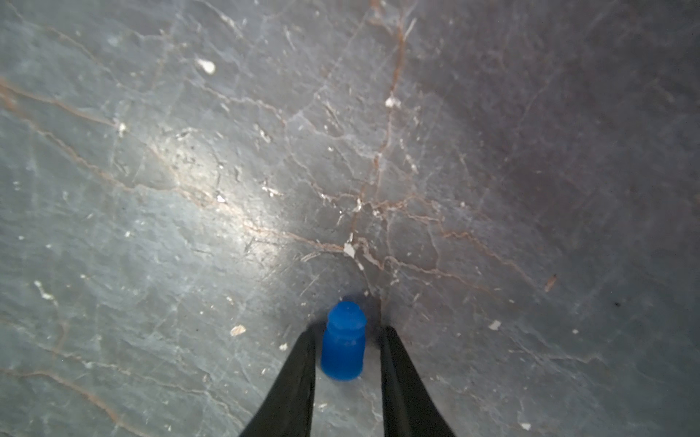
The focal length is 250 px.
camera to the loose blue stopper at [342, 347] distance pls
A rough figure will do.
It's about 9 cm away.
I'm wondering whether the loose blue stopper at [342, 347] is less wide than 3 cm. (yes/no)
yes
